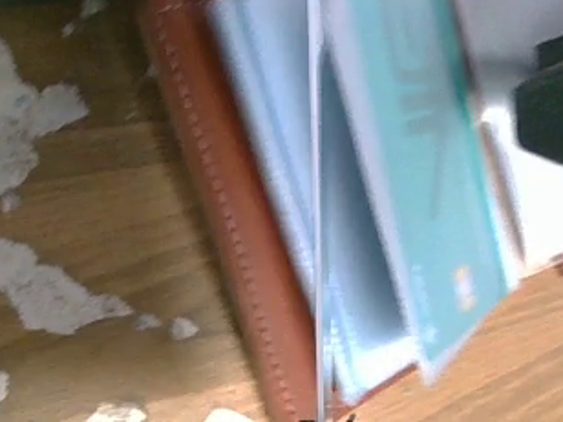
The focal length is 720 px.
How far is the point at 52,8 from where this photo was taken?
0.145 metres

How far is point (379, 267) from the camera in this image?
0.159 m

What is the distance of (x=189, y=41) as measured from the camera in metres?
0.144

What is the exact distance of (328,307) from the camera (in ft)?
0.502

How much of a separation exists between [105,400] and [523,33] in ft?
0.490

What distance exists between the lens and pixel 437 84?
0.175 meters

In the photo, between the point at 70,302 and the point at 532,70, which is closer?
the point at 70,302

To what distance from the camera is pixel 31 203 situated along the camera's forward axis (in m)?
0.140

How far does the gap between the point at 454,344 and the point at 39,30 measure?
4.42 inches

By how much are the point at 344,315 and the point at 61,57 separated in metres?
0.079

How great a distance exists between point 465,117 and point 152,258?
0.087 metres

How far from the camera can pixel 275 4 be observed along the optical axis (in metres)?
0.143

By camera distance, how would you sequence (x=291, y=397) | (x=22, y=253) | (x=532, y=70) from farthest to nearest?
1. (x=532, y=70)
2. (x=291, y=397)
3. (x=22, y=253)

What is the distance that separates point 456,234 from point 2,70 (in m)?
0.106

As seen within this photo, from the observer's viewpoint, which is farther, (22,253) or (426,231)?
(426,231)

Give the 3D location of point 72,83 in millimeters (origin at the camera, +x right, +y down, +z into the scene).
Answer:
(-42, -26, 146)

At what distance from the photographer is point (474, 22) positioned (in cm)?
19.2

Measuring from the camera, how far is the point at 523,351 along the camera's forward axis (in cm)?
20.9

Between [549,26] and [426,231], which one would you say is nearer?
[426,231]

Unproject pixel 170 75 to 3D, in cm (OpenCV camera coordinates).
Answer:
(-2.3, -2.8, 14.9)

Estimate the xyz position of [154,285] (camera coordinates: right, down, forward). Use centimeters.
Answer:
(-2.6, 1.6, 15.2)

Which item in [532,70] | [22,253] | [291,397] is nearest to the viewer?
[22,253]

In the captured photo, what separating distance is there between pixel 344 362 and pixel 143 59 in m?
0.078
